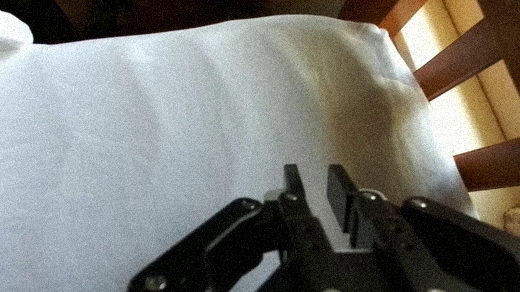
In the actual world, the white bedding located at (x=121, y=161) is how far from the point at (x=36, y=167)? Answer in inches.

2.1 inches

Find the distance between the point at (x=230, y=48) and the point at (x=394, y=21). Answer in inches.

8.4 inches

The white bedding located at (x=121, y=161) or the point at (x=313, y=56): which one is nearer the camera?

the white bedding located at (x=121, y=161)

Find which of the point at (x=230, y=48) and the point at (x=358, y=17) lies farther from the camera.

the point at (x=358, y=17)

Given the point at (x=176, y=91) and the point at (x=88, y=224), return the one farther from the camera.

the point at (x=176, y=91)

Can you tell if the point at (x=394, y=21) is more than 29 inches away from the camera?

no

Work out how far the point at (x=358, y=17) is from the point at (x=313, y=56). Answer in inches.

5.9 inches

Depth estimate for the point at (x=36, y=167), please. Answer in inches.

7.8 inches

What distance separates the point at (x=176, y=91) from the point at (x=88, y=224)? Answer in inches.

4.3 inches

